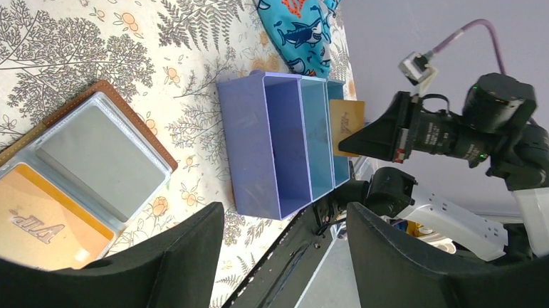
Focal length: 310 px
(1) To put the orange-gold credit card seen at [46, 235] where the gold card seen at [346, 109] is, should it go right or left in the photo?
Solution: right
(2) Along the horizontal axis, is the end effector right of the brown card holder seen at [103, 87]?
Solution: yes
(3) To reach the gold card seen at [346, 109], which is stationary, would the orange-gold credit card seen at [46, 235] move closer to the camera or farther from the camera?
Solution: farther
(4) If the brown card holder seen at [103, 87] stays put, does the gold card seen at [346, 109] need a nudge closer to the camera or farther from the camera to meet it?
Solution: closer
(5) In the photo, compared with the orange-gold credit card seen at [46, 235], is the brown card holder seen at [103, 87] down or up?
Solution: up
